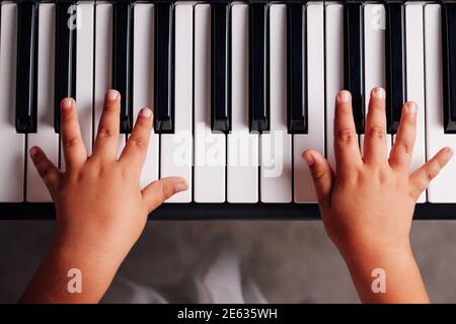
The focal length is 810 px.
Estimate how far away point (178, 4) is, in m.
0.582
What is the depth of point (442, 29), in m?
0.582
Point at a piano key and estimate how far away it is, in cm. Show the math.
Location: (239, 115)
Edge pixels: (237, 4), (243, 200)
Size in the image = sqrt((243 - 237)**2 + (200 - 4)**2) = 196 px
Actual size ~ 14.1 cm
Distance = focal length * actual size / size in the image = 810 * 14.1 / 196 = 58.3 cm
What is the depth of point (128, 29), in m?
0.580
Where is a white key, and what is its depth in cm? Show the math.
Location: (202, 117)
Edge pixels: (200, 6), (210, 200)
Size in the image = sqrt((210 - 200)**2 + (200 - 6)**2) = 194 px
Actual size ~ 13.9 cm
Distance = focal length * actual size / size in the image = 810 * 13.9 / 194 = 58.0 cm
